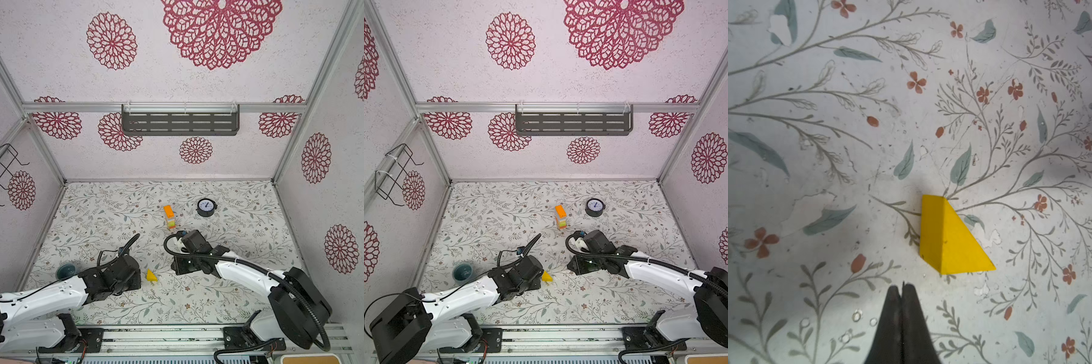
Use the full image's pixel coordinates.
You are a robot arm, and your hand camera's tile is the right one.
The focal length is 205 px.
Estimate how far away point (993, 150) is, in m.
0.167
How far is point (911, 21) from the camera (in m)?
0.144
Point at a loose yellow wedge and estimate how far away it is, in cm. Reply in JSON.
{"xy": [950, 240], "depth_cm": 11.8}
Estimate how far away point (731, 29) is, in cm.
10.9
